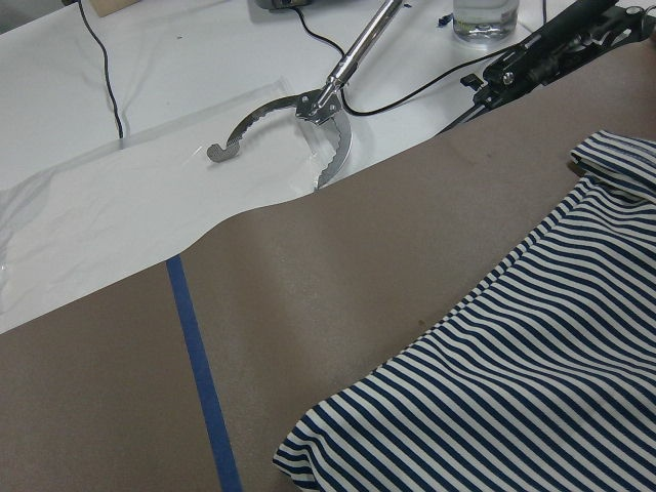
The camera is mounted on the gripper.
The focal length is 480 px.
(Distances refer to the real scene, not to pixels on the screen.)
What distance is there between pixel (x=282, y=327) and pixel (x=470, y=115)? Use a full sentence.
A string stretched from pixel (x=282, y=327) to pixel (x=470, y=115) would measure 28.1 centimeters.

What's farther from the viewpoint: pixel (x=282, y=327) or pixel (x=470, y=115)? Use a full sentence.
In terms of distance to the camera, between pixel (x=282, y=327) and pixel (x=470, y=115) the larger belongs to pixel (x=470, y=115).

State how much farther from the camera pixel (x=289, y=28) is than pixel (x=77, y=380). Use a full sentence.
With pixel (x=77, y=380) set to zero depth, pixel (x=289, y=28) sits at 34.3 centimeters.

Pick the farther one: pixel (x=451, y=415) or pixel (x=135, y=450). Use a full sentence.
Measured from the camera, the farther of pixel (x=451, y=415) and pixel (x=135, y=450) is pixel (x=135, y=450).

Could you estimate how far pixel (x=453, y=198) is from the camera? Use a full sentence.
The range from the camera to pixel (x=453, y=198) is 29.8 centimeters.

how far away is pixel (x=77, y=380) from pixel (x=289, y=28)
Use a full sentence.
The real-world distance between pixel (x=289, y=28) and pixel (x=77, y=380) is approximately 51.1 centimeters.

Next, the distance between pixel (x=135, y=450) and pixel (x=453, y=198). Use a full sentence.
The real-world distance between pixel (x=135, y=450) and pixel (x=453, y=198) is approximately 23.1 centimeters.

